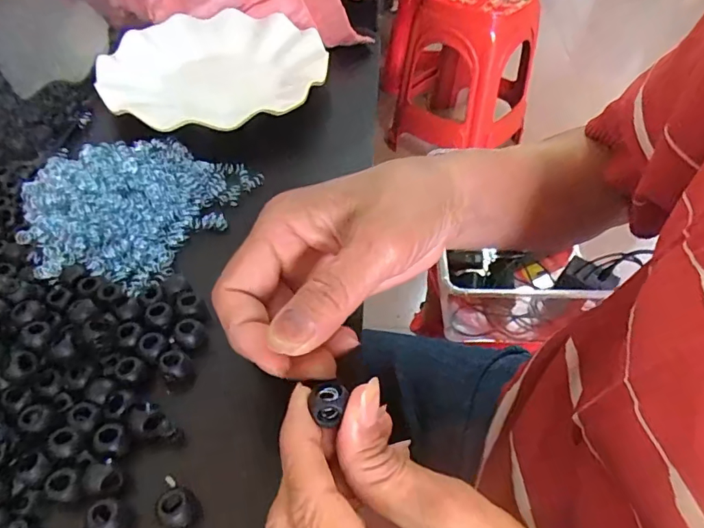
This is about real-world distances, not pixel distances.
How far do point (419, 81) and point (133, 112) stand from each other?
4.702 feet

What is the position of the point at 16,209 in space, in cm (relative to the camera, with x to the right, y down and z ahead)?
(-21.1, -3.4, 31.5)

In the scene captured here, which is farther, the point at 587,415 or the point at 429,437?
the point at 429,437

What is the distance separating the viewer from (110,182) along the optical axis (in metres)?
0.307

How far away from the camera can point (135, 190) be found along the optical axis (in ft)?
1.017

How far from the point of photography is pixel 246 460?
24.1 cm

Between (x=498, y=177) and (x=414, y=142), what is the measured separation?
4.185ft

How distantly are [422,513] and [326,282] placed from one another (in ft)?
0.286

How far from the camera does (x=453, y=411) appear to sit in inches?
17.91

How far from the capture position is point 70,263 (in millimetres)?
281

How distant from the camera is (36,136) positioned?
37.0cm

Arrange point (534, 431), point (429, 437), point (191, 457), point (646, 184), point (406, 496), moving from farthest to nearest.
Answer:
point (429, 437)
point (534, 431)
point (646, 184)
point (191, 457)
point (406, 496)

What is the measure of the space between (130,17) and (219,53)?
5.17 inches

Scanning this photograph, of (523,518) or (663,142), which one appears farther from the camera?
(523,518)

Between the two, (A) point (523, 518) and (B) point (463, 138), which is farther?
(B) point (463, 138)

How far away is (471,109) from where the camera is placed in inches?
54.18

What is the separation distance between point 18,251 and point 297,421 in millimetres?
226

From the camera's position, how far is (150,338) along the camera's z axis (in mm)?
251

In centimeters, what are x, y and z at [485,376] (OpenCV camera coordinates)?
(12.7, 10.8, 46.9)

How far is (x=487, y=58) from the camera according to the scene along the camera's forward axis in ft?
4.308

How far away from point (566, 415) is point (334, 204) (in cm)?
19.6

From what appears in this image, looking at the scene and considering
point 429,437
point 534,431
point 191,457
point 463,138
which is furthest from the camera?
point 463,138

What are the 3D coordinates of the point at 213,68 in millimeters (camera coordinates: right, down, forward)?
(-121, -170, 443)
